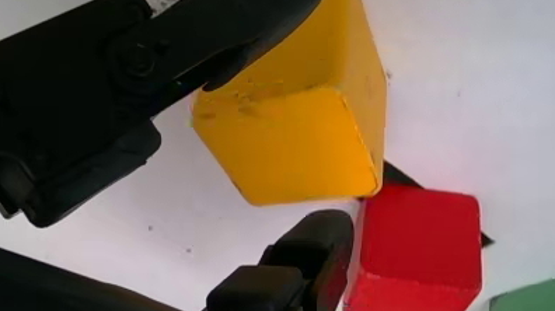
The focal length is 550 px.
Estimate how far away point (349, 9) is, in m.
0.160
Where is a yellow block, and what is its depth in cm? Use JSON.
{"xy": [295, 128], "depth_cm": 15.5}
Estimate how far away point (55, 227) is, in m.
0.362
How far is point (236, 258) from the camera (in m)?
0.341
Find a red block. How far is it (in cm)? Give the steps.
Position in the image: (419, 275)
Edge pixels: (361, 249), (481, 270)
Span in the image = √((481 − 361)² + (270 − 249)²) = 122 px
Actual span ≈ 4.7 cm
Depth = focal length × actual span / span in the image = 550 × 4.7 / 122 = 21.2 cm
